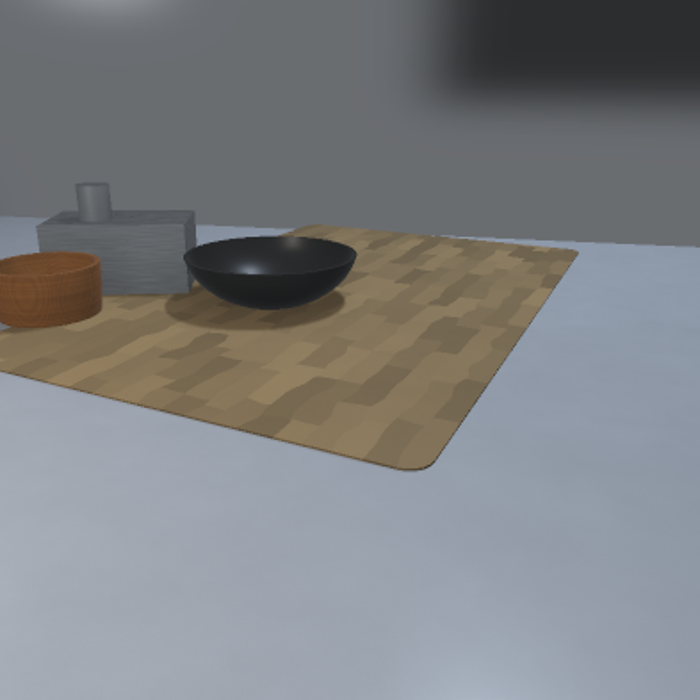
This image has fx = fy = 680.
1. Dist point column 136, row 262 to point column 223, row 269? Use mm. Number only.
83
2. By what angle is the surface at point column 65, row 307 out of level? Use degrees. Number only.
84
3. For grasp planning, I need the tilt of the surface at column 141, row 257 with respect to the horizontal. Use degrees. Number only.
90
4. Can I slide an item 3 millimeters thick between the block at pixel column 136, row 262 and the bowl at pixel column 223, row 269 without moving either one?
Yes.
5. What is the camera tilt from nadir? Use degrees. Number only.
69
